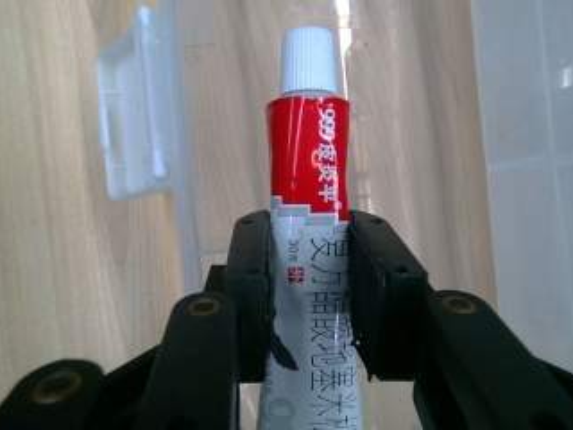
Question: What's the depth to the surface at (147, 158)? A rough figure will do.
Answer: Roughly 14 cm from the viewpoint.

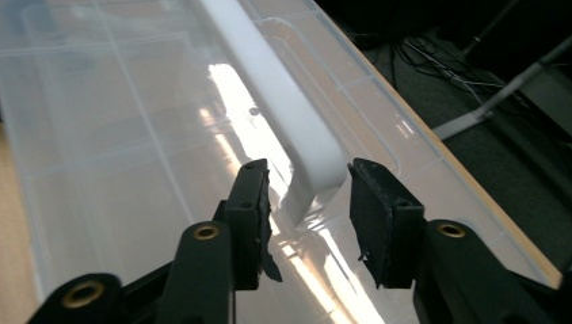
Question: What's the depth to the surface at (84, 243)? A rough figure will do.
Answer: Roughly 25 cm from the viewpoint.

